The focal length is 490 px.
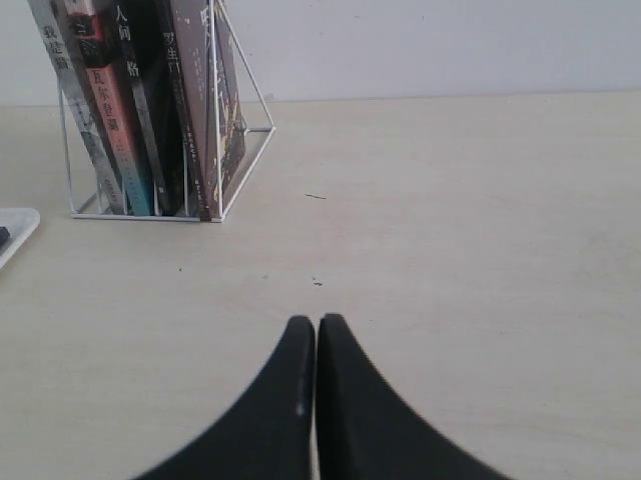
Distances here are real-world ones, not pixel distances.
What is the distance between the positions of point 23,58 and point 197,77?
47.3 centimetres

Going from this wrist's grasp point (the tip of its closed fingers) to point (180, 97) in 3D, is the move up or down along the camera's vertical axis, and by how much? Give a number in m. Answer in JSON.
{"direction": "up", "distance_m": 0.129}

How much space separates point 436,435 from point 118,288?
0.38m

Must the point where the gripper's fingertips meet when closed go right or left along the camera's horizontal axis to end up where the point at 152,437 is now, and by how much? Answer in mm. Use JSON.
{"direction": "left", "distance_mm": 98}

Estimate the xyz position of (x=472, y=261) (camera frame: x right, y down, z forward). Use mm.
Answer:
(121, 33, 390)

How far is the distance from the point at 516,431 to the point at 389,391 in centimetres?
23.3

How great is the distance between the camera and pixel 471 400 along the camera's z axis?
11.59 inches

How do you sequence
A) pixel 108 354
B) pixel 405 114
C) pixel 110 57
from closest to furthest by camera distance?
1. pixel 108 354
2. pixel 110 57
3. pixel 405 114

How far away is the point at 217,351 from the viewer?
13.53 inches

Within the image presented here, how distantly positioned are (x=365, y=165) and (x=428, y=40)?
200 millimetres

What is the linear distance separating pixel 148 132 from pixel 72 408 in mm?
226

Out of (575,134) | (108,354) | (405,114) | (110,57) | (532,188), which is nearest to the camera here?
(108,354)

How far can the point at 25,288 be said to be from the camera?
0.42m

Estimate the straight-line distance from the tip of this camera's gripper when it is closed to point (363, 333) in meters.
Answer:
0.23

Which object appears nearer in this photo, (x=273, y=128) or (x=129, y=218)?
(x=129, y=218)

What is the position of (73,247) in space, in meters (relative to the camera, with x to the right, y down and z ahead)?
(-0.227, 0.026, 0.461)

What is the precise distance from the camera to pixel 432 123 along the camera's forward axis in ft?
1.94

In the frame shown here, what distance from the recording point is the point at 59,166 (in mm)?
598

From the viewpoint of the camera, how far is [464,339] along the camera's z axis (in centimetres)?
33.1

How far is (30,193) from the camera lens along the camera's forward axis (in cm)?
55.0

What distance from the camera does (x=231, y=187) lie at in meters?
0.52

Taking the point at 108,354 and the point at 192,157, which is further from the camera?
the point at 192,157

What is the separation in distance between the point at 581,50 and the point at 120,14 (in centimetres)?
50.7

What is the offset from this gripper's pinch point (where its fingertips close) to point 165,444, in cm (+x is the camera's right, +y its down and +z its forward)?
(-8.9, 10.0, 17.2)

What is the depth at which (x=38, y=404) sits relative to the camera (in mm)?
324

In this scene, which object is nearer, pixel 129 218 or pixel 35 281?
pixel 35 281

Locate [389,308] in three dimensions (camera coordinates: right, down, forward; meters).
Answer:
(0.051, 0.065, 0.360)
